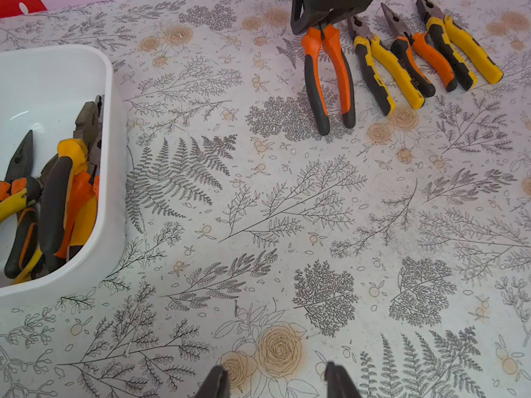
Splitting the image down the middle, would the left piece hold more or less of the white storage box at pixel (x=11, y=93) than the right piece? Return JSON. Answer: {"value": "more"}
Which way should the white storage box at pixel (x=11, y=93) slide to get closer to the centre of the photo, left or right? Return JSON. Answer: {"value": "right"}
